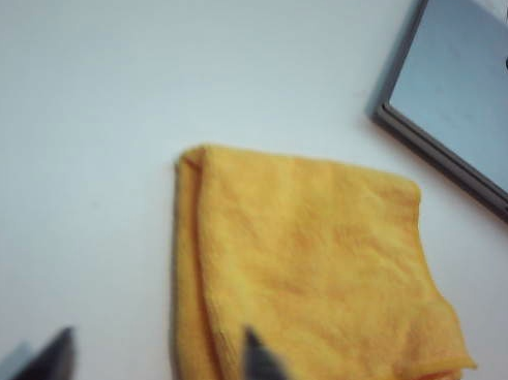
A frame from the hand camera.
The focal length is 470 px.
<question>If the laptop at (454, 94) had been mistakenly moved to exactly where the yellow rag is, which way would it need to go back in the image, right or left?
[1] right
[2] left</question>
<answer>1</answer>
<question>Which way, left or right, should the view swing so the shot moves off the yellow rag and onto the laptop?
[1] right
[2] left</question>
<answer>1</answer>
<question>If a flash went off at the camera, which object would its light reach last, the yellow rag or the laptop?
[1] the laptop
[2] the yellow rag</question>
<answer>1</answer>
